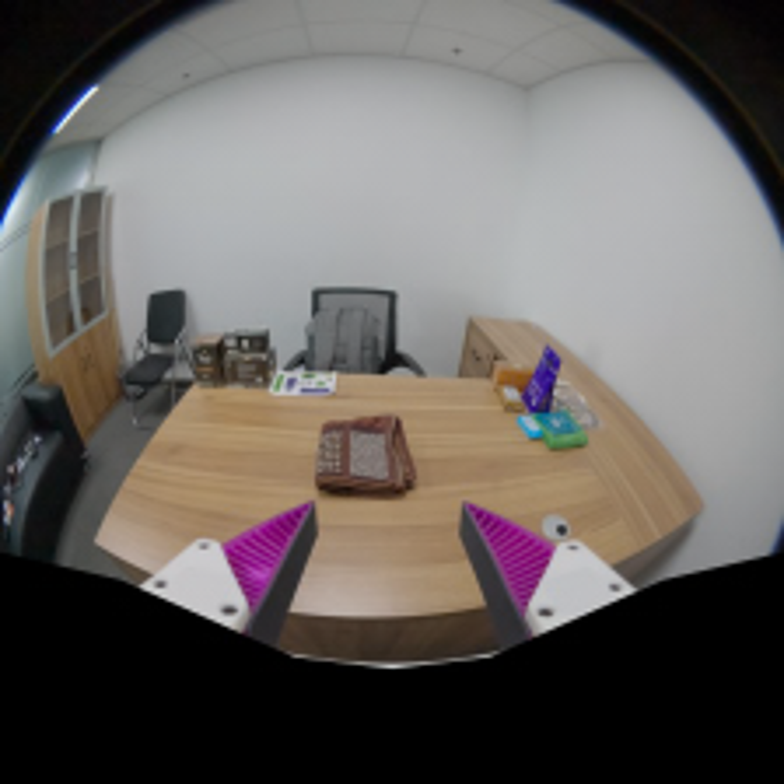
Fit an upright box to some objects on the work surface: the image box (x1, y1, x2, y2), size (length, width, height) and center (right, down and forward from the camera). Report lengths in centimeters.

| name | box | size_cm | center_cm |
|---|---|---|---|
| brown folded cloth | [315, 416, 416, 494] | [19.3, 16.5, 5.6] | [-5.5, 13.3, 61.3] |

